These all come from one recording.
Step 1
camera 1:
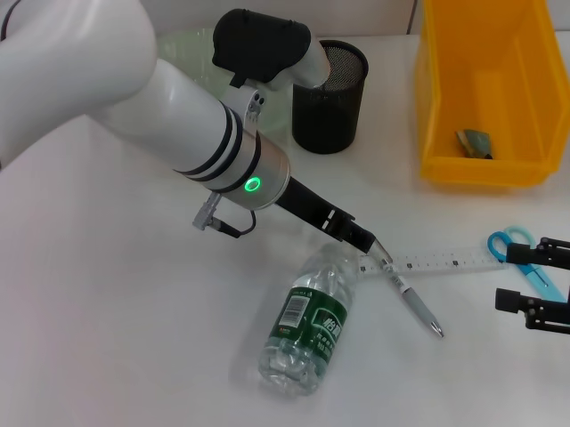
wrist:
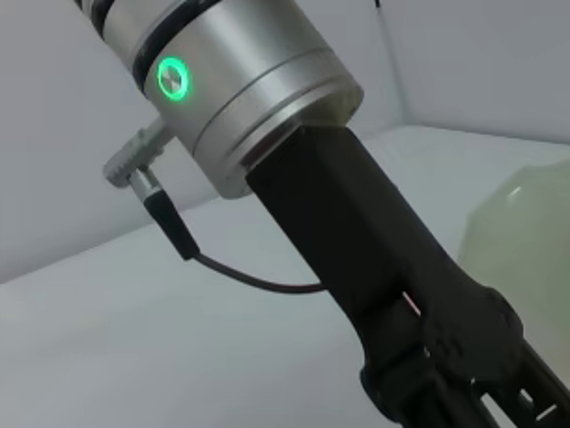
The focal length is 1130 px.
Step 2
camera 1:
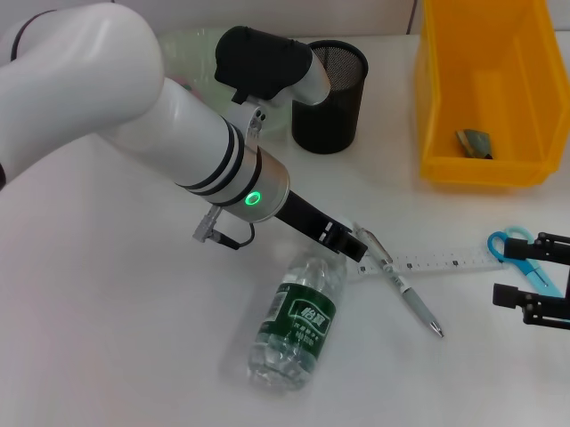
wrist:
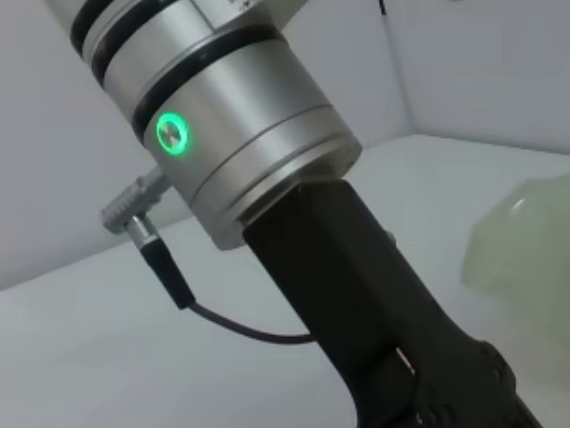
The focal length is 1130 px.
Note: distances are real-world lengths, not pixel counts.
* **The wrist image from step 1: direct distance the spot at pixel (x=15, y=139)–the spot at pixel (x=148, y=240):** 13.5 cm.
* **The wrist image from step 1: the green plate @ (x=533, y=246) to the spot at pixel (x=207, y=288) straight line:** 26.6 cm.
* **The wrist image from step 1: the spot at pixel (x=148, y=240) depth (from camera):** 93.9 cm.
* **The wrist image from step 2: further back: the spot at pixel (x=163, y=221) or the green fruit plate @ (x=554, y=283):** The spot at pixel (x=163, y=221).
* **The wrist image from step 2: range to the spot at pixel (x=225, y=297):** 76.6 cm.
